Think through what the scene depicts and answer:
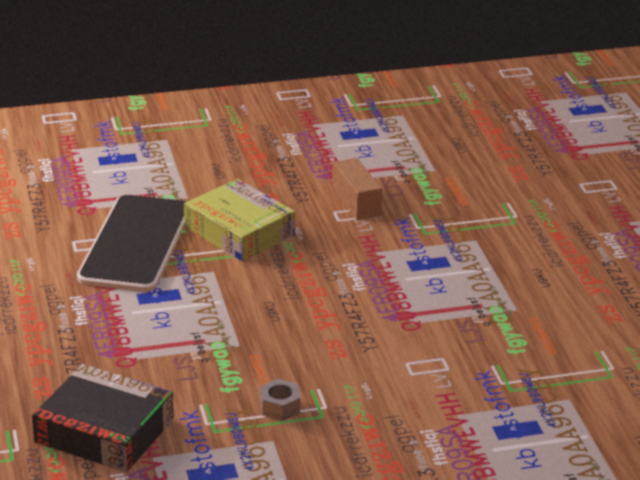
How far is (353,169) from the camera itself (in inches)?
71.47

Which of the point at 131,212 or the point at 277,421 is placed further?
the point at 131,212

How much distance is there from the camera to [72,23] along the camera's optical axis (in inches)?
154.37

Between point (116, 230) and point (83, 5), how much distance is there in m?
2.320

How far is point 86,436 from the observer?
146.3 cm

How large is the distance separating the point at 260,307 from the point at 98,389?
21.3 centimetres

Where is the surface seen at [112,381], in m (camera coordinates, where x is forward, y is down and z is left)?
(1.517, 0.118, 0.173)

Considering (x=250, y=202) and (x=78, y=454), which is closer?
(x=78, y=454)

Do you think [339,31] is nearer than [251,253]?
No

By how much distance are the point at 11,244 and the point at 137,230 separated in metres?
0.121

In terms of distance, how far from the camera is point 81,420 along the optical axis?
4.830ft

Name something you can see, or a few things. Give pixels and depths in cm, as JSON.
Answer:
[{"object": "box", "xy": [357, 188], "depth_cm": 178.4}, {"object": "nut", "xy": [280, 399], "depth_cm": 152.1}]

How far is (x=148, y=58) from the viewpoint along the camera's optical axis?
3.787 meters

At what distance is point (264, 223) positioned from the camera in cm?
173.3

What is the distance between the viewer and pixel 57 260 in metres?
1.725

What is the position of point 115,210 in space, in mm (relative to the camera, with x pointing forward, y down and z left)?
(1788, -29, 200)

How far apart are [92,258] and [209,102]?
13.46 inches

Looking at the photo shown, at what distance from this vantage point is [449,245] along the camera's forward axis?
5.772 feet
